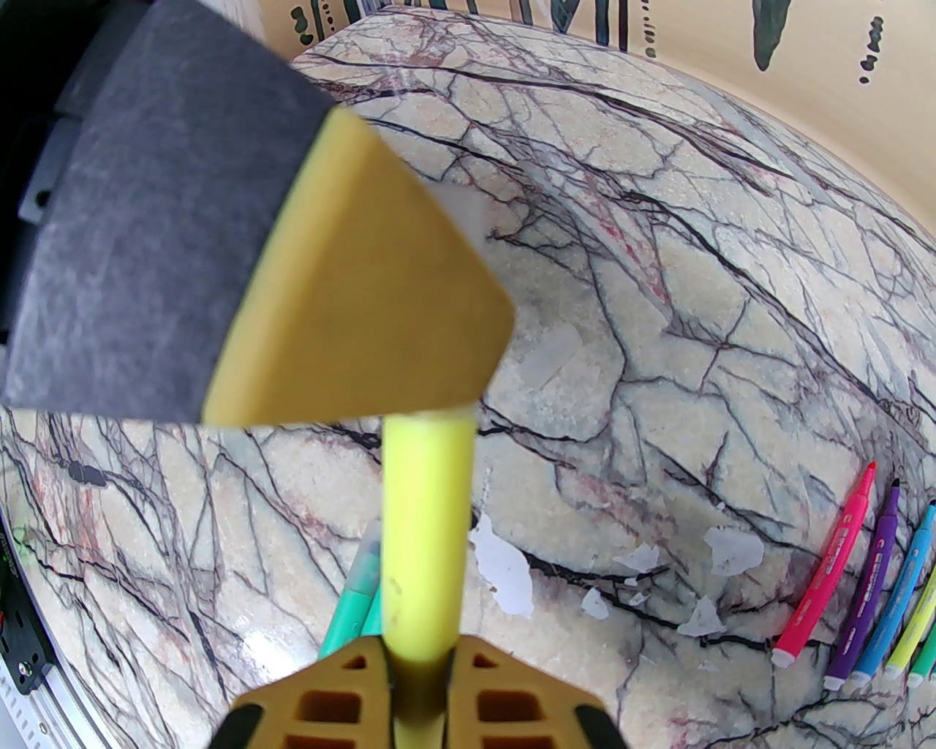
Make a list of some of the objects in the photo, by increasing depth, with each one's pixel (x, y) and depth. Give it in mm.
- green marker: [372, 626], 196 mm
- green marker: [354, 605], 202 mm

